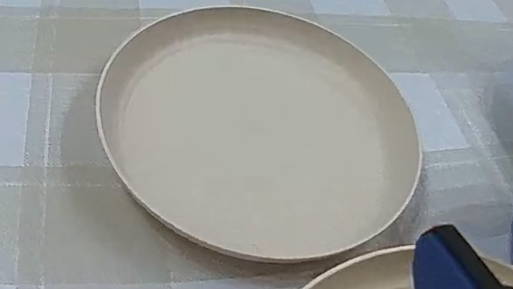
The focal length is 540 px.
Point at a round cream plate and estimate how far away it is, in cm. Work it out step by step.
Location: (249, 128)
Endpoints: (105, 71), (411, 196)
Span in the image = sqrt((411 - 105)^2 + (196 - 71)^2) = 331 px
Physical span: about 21.7 cm
Depth = focal length * physical span / span in the image = 540 * 21.7 / 331 = 35.4 cm
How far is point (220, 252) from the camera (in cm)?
28.9
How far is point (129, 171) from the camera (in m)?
0.320
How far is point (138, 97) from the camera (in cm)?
36.9
